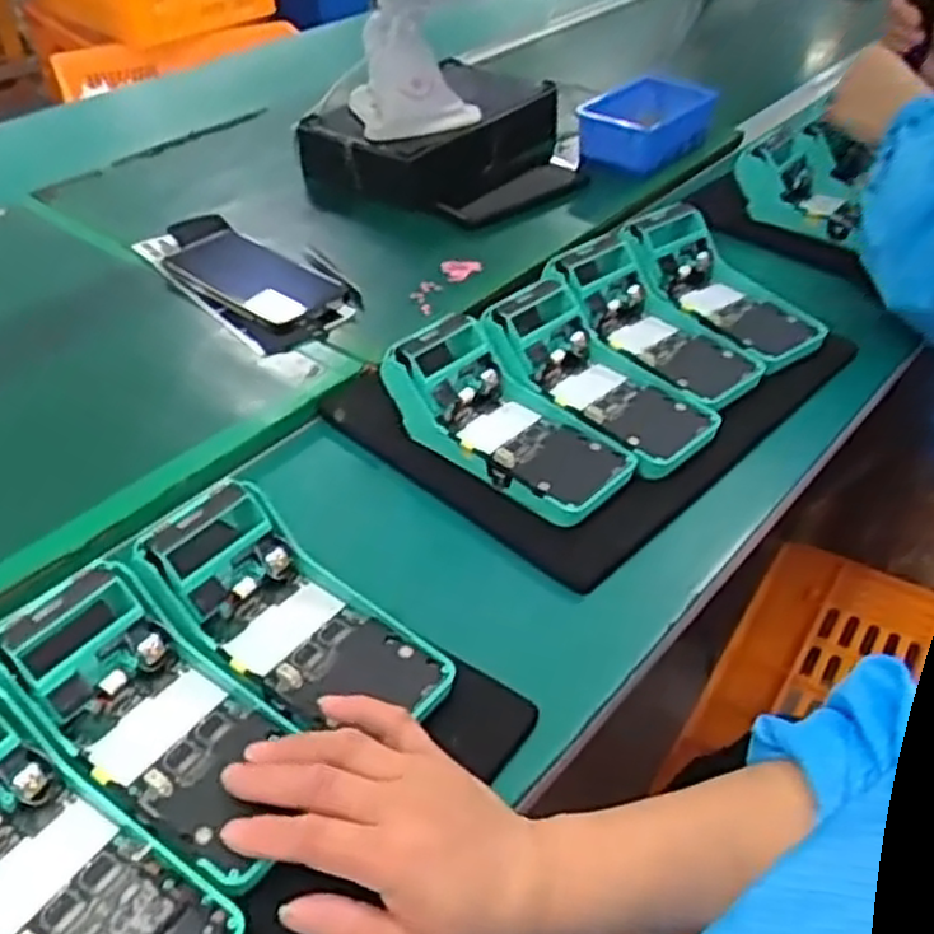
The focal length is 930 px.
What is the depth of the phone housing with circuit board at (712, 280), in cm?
74.1
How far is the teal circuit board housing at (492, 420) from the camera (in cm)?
62.3
